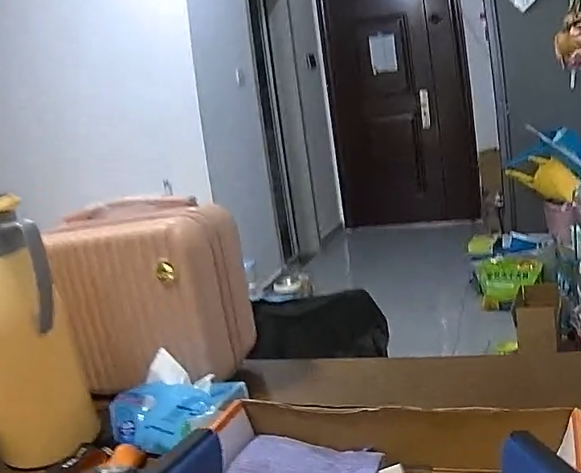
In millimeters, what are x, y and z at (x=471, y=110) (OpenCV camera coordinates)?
(1444, -1048, 4646)

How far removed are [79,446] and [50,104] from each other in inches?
118.28

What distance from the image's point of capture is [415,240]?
4532 millimetres

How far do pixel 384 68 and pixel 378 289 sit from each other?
216.9cm

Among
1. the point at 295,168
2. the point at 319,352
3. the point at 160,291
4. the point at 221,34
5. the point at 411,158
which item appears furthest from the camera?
the point at 411,158

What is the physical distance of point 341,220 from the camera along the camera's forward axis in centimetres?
522.1

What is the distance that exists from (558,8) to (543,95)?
481 mm

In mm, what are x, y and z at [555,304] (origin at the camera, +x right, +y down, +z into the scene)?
(1028, 253, 2153)

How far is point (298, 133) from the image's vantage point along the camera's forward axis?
4.40 m

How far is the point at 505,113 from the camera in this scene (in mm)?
2953

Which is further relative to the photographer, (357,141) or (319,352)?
(357,141)

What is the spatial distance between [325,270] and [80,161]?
1.80 meters

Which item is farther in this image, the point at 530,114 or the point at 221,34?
the point at 221,34

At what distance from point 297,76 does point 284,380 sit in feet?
12.88

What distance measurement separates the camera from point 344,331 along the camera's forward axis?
4.580 ft

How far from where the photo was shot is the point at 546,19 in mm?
2755

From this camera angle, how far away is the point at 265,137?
12.887ft

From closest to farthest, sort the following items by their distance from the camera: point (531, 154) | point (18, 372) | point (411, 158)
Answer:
point (18, 372), point (531, 154), point (411, 158)

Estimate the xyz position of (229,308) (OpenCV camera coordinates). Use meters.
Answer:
(-0.080, 0.092, 0.772)

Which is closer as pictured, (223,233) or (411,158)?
(223,233)

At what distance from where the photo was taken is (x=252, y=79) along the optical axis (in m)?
3.67

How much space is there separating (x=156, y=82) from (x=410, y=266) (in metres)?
2.02

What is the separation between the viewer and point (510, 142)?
2.98 m
